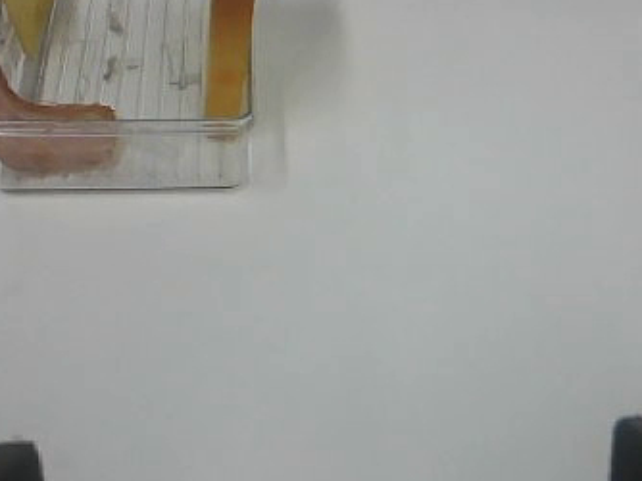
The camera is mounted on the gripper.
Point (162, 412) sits 38.8 cm from the camera.
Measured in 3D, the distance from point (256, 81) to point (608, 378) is 24.2 cm.
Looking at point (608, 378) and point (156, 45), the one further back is point (156, 45).
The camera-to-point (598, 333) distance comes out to 42.2 cm.
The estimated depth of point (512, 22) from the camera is 56.3 cm.
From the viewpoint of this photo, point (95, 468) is 37.1 cm away.
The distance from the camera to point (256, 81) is 52.3 cm.
